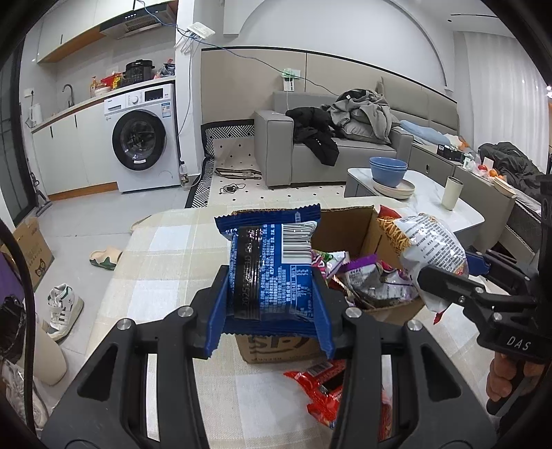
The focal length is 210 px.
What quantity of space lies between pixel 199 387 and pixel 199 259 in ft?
0.92

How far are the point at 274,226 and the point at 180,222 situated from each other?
20.50 inches

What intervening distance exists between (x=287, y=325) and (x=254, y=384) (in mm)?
225

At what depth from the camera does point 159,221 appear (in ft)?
1.89

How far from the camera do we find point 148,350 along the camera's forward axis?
6.0 cm

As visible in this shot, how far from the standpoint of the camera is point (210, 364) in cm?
25.6

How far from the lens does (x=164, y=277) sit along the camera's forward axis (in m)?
0.40

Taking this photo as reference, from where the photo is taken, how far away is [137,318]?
30.3 cm

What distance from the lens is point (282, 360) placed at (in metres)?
0.26

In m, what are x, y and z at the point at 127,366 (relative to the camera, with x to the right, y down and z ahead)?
(-0.047, 0.048, 0.045)

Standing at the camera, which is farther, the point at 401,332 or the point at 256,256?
the point at 256,256

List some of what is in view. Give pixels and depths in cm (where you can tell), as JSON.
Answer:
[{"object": "bench", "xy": [166, 262], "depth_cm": 43.6}, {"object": "blue packet", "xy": [273, 273], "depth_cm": 10.8}, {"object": "cardboard box", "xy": [365, 228]}]

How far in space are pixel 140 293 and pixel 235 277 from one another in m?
0.37

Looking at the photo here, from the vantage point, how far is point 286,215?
0.419ft

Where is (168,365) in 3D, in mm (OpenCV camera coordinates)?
(-31, 44, 48)

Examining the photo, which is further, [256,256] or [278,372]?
[278,372]

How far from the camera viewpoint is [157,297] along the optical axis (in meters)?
0.35

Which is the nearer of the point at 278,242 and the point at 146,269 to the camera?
the point at 278,242
